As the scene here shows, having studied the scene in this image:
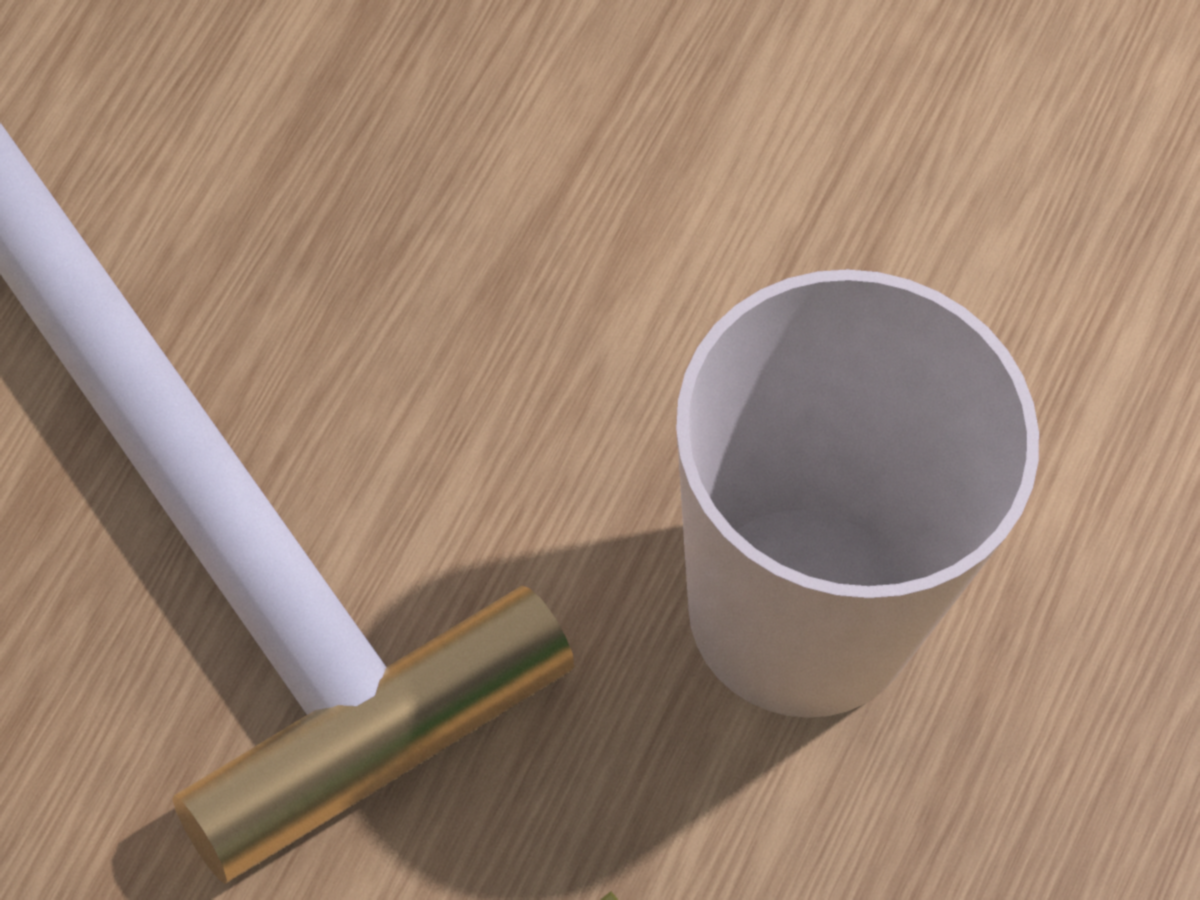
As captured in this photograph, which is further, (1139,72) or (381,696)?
(1139,72)

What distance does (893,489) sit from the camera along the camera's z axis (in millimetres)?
993

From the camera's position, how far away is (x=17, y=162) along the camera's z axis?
1026mm

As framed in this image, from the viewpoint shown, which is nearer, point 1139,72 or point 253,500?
point 253,500

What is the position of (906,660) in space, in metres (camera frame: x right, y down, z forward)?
(0.082, 0.056, 0.974)

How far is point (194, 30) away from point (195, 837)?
0.26 meters

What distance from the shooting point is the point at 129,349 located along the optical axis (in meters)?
1.00

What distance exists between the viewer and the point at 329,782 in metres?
0.95

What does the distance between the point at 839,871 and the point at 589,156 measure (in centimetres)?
22.9

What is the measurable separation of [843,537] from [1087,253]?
122 millimetres

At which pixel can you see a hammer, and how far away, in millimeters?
[263, 572], 974 millimeters

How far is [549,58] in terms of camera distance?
1.08 m

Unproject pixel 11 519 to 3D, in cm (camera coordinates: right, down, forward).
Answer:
(-16.2, 1.9, 100.4)

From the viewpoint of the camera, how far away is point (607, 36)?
1086mm

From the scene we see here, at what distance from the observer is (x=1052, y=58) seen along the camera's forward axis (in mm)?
1094

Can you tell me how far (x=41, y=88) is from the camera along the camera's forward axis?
1.06m

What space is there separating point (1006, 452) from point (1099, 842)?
125mm

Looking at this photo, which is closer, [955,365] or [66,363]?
[955,365]
